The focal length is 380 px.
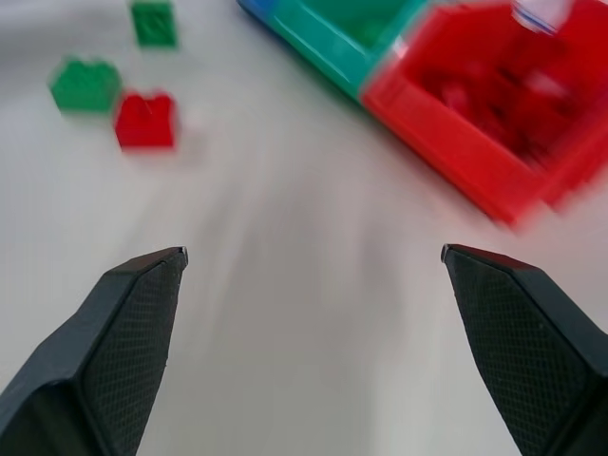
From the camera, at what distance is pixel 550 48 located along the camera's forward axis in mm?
261

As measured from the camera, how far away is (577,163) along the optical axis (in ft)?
0.56

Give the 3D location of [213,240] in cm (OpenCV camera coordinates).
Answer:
(-4.3, 0.7, 18.9)

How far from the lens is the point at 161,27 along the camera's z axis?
11.38 inches

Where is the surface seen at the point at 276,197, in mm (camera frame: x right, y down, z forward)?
(-12, -17, 211)

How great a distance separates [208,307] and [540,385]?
0.425 ft

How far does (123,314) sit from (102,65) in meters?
0.23

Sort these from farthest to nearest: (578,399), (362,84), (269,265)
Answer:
(362,84), (269,265), (578,399)

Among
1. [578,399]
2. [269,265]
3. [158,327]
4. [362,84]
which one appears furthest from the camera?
[362,84]

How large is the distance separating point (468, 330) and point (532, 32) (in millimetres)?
268

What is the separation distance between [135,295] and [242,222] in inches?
5.04

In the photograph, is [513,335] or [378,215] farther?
[378,215]

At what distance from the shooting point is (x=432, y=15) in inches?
8.44

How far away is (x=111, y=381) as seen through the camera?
61 millimetres

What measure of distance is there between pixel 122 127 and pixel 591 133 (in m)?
0.23

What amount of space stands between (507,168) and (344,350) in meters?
0.12

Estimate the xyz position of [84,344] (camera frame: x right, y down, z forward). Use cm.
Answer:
(-3.4, 1.8, 5.8)

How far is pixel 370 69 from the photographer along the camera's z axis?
0.772 ft

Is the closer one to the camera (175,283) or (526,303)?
(526,303)

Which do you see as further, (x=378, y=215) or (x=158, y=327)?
(x=378, y=215)

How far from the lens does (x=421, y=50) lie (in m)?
0.22

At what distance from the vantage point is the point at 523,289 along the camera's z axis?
7.0 cm

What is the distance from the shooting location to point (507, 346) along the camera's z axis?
73 mm
